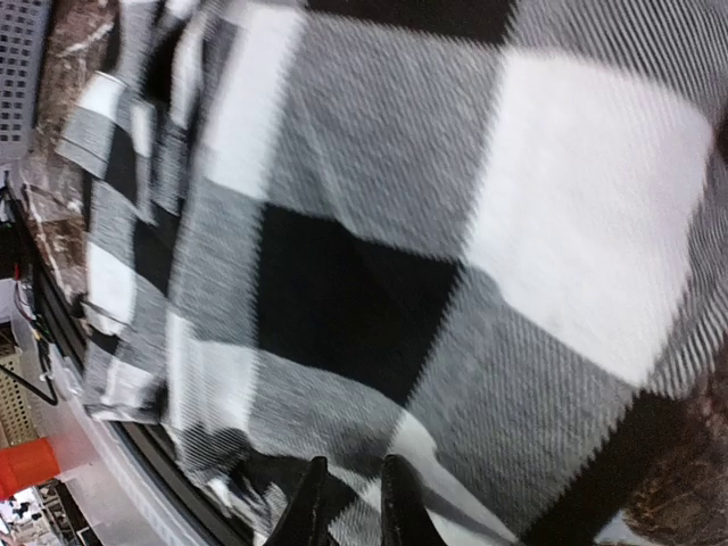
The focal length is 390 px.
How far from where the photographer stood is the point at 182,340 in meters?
0.097

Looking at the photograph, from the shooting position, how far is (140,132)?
0.100 meters

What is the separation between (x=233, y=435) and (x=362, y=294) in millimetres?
64

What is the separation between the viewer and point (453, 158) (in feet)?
0.212

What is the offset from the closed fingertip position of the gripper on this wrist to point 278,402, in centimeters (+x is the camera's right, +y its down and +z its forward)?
(-2.0, -1.8, 0.5)

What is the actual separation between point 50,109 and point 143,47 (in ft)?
0.774

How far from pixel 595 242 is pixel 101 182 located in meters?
0.172

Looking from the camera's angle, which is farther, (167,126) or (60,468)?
(60,468)

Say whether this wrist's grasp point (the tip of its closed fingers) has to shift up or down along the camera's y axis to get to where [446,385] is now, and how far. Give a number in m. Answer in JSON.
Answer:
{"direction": "up", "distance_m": 0.030}

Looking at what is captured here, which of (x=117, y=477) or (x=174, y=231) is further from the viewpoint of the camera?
(x=117, y=477)

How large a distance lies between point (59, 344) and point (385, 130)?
0.364 meters

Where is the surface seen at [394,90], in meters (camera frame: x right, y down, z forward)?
(0.007, -0.034, 0.066)

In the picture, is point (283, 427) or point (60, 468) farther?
point (60, 468)

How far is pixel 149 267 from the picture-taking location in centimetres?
13.4

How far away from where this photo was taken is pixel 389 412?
0.083 m

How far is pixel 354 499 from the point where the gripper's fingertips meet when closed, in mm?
22

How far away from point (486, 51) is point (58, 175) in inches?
11.90

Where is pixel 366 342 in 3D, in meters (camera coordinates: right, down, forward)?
(0.003, 0.015, 0.083)

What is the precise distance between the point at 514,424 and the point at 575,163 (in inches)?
1.79

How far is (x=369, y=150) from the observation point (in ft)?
0.235

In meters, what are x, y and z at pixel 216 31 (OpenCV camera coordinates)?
(-0.035, -0.062, 0.083)

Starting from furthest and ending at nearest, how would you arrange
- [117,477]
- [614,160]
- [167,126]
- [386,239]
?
[117,477], [167,126], [386,239], [614,160]

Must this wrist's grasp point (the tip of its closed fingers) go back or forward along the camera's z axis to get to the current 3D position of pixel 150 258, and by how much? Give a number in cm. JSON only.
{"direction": "forward", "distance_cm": 3.8}

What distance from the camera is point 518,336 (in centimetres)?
6.1

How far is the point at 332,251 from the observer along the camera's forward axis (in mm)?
81

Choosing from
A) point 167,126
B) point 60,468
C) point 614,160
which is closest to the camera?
point 614,160

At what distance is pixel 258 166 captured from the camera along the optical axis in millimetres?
81
